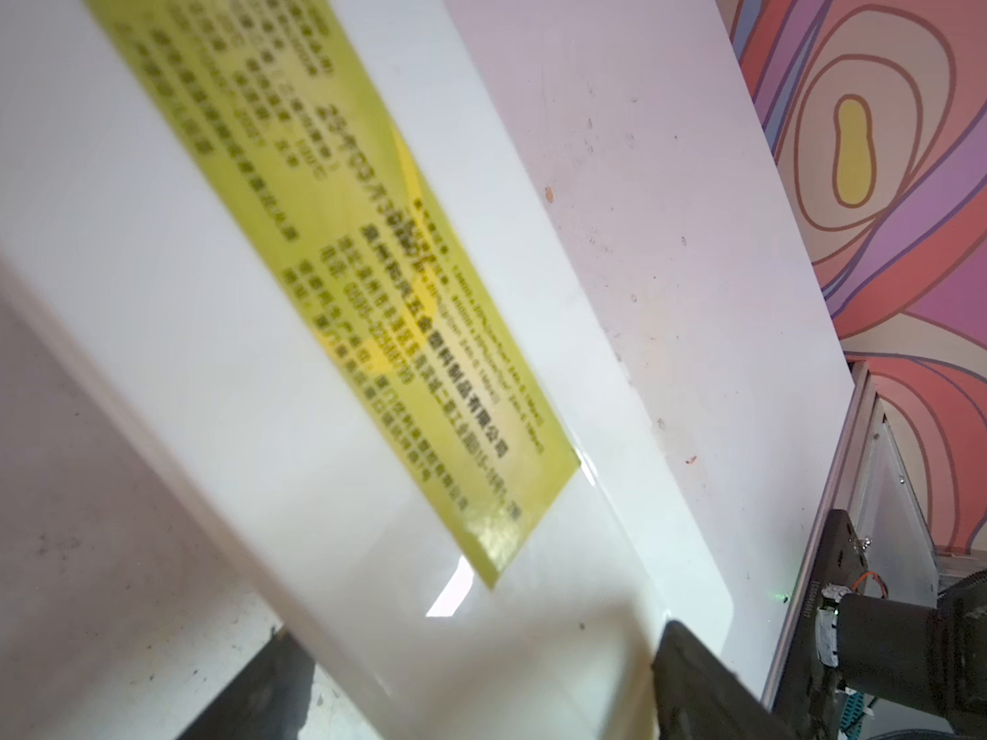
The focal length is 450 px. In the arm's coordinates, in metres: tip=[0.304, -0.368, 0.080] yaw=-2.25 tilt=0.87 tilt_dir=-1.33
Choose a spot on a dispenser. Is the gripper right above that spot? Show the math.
Dispenser: pixel (220, 290)
Where the gripper would land: (360, 588)
Offset right in the image ≈ -0.055 m
Offset up in the image ≈ 0.055 m
Image right, in the arm's axes = (cos(yaw), sin(yaw)) = (cos(-2.25), sin(-2.25)) = (-0.628, -0.778)
Image up, in the arm's axes = (-sin(yaw), cos(yaw)) = (0.778, -0.628)
Move = offset right × image right + offset up × image up = -0.055 × (-0.628, -0.778) + 0.055 × (0.778, -0.628) = (0.077, 0.008) m
Goal = tip + move = (0.304, -0.368) + (0.077, 0.008) = (0.381, -0.360) m
Distance to move = √(0.077² + 0.008²) = 0.077 m
Lined up (within 0.02 m)? 0.077 ≥ 0.02, so no
